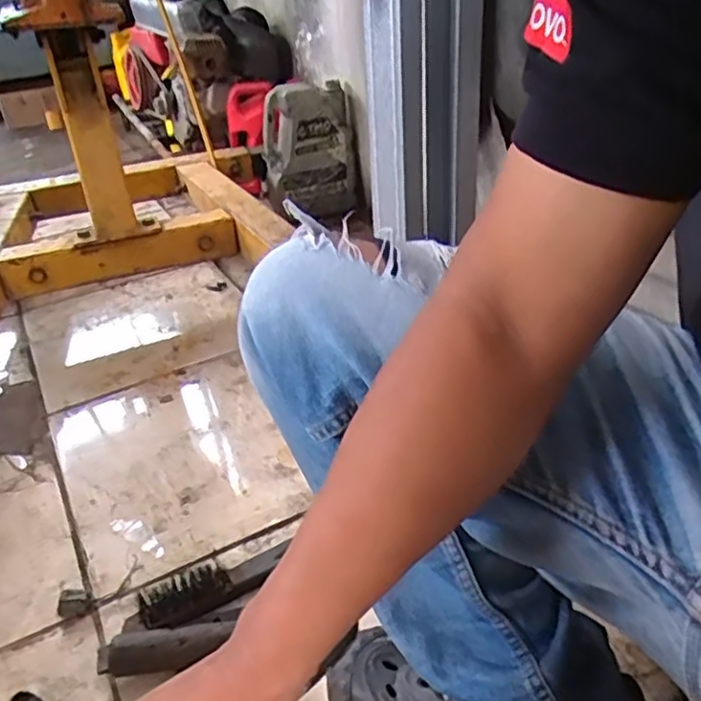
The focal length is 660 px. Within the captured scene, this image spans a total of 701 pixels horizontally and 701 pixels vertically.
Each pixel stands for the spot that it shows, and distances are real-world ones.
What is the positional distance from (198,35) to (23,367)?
0.956m

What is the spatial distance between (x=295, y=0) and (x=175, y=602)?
4.736 feet

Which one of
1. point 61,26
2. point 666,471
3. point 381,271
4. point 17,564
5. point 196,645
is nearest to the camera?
point 666,471

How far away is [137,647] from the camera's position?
0.619 meters

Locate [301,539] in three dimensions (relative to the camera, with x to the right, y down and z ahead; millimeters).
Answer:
(-25, 97, 339)

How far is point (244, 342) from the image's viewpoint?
46.5cm

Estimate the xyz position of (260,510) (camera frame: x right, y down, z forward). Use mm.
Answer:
(-114, 201, 830)

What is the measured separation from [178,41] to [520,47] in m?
0.858

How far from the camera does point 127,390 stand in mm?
1077

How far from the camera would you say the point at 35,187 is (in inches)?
56.62

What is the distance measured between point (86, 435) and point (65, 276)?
13.44 inches

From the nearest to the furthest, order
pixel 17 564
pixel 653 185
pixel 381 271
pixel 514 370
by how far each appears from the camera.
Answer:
pixel 653 185 → pixel 514 370 → pixel 381 271 → pixel 17 564

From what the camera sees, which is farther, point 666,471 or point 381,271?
point 381,271

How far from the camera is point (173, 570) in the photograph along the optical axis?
0.761 m

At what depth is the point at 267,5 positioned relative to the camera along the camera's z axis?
178.7cm

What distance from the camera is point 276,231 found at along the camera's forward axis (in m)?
1.172

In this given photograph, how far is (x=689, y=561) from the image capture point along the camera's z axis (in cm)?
32.9

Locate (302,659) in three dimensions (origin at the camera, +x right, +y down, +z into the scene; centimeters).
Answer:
(-2.3, 14.9, 31.9)

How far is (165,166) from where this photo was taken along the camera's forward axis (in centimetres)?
154.9

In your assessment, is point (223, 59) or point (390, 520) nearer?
point (390, 520)

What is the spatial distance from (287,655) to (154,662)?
36.4cm

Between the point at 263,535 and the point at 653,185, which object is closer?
the point at 653,185

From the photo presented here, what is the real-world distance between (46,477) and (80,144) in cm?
53.7
